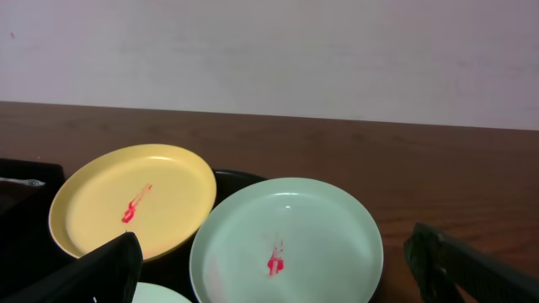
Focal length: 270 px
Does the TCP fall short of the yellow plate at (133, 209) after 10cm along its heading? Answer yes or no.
yes
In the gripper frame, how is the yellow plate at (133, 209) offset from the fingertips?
It's 16.4cm to the left, 13.1cm down and 19.8cm forward.
